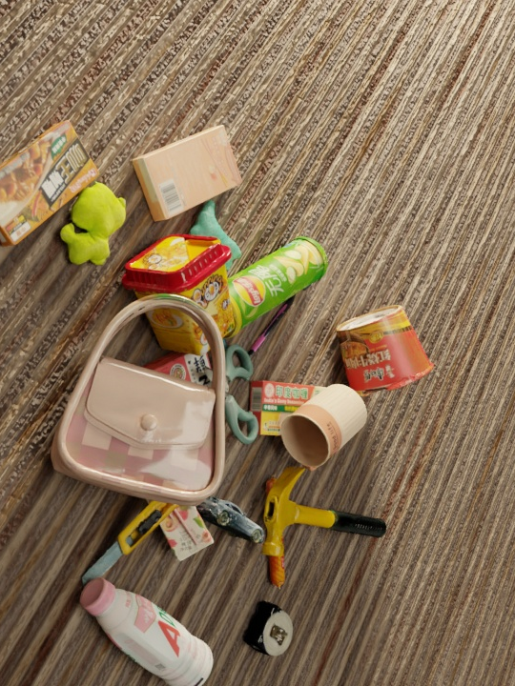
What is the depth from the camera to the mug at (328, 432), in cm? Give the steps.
Edge pixels: (289, 453), (359, 394)
Actual span parallel to the image plane ≈ 13.2 cm
Span in pixels = √((359 − 289)² + (453 − 394)²) = 92 px
Focal length ≈ 880 px
Distance from the camera = focal length × actual span / span in pixels = 880 × 13.2 / 92 = 126.3 cm
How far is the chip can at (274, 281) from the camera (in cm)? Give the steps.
Edge pixels: (220, 322), (325, 252)
Actual span parallel to the image plane ≈ 17.7 cm
Span in pixels = √((325 − 220)² + (322 − 252)²) = 126 px
Distance from the camera = focal length × actual span / span in pixels = 880 × 17.7 / 126 = 123.6 cm
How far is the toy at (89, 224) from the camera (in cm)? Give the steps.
Edge pixels: (109, 187), (73, 264)
Actual span parallel to the image plane ≈ 10.1 cm
Span in pixels = √((109 − 73)² + (264 − 187)²) = 85 px
Distance from the camera = focal length × actual span / span in pixels = 880 × 10.1 / 85 = 104.6 cm
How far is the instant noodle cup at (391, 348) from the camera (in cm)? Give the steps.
Edge pixels: (344, 367), (420, 341)
Actual span parallel to the image plane ≈ 12.6 cm
Span in pixels = √((420 − 344)² + (367 − 341)²) = 80 px
Distance from the camera = focal length × actual span / span in pixels = 880 × 12.6 / 80 = 138.6 cm
